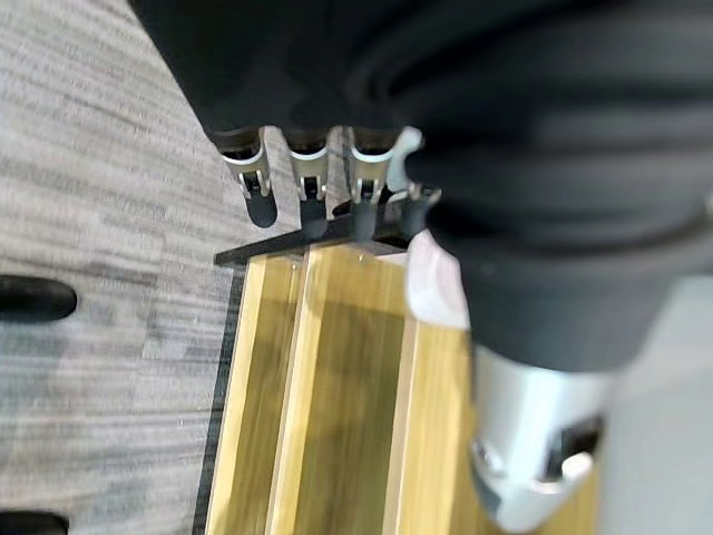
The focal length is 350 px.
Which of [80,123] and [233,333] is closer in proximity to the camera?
[80,123]

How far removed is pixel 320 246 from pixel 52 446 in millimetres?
497

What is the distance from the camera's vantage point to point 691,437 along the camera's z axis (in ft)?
1.09

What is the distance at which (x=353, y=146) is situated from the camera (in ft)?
0.41

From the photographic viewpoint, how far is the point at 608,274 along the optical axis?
44 millimetres

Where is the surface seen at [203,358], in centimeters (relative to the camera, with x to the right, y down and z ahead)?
(-29.5, 12.8, 63.9)

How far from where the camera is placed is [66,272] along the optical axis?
20.18 inches

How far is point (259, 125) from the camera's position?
85 millimetres

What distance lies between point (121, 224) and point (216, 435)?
1.340 feet

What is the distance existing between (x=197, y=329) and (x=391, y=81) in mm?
661

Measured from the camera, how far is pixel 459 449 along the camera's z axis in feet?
1.08

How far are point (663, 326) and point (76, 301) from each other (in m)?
0.76

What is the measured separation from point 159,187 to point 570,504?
0.73 meters

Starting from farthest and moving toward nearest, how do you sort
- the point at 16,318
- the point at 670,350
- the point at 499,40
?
the point at 16,318
the point at 670,350
the point at 499,40

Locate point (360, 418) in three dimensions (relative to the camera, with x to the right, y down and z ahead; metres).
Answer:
(-0.004, 0.183, 0.488)

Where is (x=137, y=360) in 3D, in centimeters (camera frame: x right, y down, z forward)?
(-37.2, 11.8, 57.2)

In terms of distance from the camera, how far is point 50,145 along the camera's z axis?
19.70 inches

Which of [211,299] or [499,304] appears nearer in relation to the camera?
[499,304]

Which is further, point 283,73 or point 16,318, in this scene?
point 16,318

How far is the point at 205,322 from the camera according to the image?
641 mm

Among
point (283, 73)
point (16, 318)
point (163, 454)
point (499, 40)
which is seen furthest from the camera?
point (163, 454)

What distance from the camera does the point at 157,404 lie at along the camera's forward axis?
0.59 metres

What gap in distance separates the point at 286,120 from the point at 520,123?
0.06 metres
